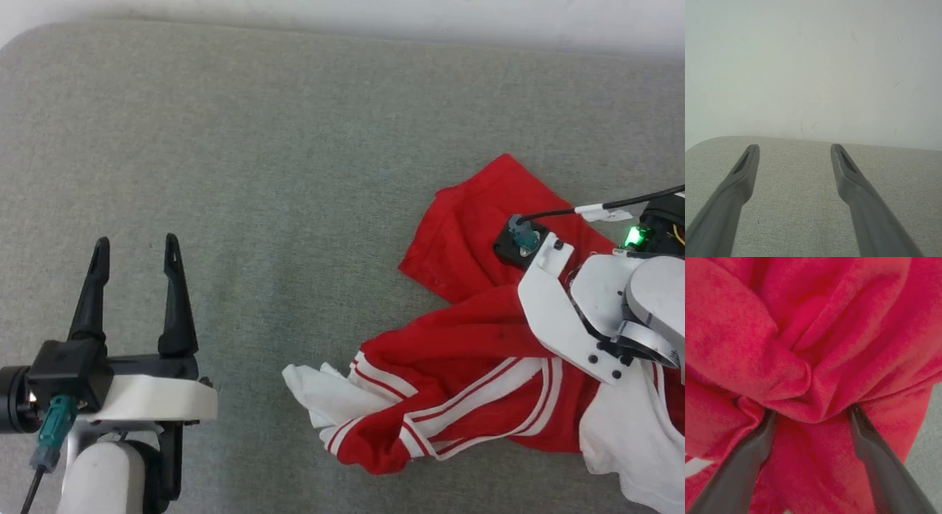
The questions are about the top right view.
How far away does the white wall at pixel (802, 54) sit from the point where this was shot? 16.5 inches or so.
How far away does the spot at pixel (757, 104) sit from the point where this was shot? 19.8 inches or so.
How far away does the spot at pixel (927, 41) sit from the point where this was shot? 15.1 inches or so.
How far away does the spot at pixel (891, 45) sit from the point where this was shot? 15.5 inches or so.
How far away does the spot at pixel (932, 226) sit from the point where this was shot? 8.1 inches or so.
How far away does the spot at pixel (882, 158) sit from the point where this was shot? 13.0 inches or so.
